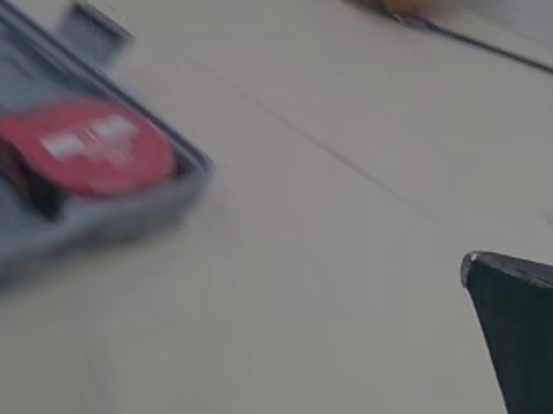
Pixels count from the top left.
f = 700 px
(1) How far from the camera would you say point (116, 171) is, in millimeters?
Solution: About 240 mm.
(2) How far from the camera would you say point (370, 187) is, in millimeters?
Solution: About 324 mm.
(3) How far from the camera would you say point (107, 169) is, in millimeters?
Solution: About 239 mm.
(4) How far from the camera would you say point (36, 123) is, in millimeters?
Solution: About 248 mm.
(5) How far from the camera would you say point (130, 263) is, in millimeters?
Solution: About 224 mm.
(6) How far from the camera would you say point (205, 198) is, in millimeters?
Solution: About 269 mm.
